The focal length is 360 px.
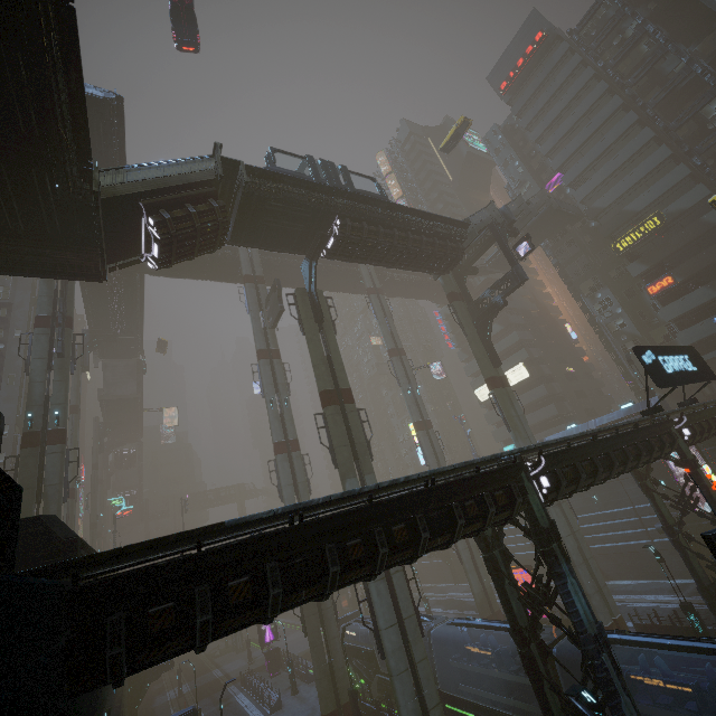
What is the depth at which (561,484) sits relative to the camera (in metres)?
12.8

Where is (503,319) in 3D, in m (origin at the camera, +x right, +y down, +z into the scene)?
(23.13, -6.11, 56.72)

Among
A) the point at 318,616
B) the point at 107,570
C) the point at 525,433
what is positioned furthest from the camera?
the point at 525,433

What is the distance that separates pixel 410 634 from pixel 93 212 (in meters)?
24.4

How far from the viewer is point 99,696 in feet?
34.1

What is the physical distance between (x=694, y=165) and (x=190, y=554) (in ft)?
174

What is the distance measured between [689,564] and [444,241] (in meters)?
24.7

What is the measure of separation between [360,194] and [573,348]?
53324mm

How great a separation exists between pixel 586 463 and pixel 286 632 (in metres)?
62.8

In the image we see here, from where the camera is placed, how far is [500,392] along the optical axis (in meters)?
29.9

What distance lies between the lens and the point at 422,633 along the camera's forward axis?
18203mm

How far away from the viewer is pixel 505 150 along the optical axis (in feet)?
182

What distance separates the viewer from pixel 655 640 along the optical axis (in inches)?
487

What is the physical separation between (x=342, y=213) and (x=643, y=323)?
39673mm

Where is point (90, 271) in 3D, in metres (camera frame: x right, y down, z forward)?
(-12.99, -4.20, 17.36)

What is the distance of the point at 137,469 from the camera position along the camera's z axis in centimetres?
7938

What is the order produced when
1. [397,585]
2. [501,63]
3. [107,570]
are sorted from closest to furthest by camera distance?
1. [107,570]
2. [397,585]
3. [501,63]

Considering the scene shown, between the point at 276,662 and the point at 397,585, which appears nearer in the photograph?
the point at 397,585

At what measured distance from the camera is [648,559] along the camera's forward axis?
3180 centimetres

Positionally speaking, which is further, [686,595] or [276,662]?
[276,662]

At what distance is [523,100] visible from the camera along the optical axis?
51125mm

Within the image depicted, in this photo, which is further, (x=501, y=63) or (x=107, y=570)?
(x=501, y=63)

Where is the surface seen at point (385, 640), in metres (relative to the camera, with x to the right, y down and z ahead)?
(1.31, 13.49, 17.09)
